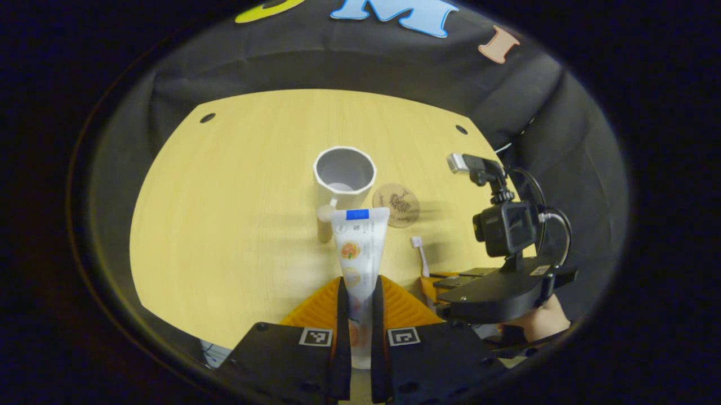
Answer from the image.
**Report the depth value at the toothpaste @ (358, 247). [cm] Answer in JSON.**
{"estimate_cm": 11.4}

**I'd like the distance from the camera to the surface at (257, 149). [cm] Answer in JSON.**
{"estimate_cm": 36.1}

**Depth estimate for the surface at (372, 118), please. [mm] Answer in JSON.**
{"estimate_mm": 497}

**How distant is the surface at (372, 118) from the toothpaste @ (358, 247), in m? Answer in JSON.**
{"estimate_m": 0.511}

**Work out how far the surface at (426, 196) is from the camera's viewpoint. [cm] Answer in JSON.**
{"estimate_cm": 38.2}

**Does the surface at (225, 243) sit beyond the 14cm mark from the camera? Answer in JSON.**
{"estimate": true}

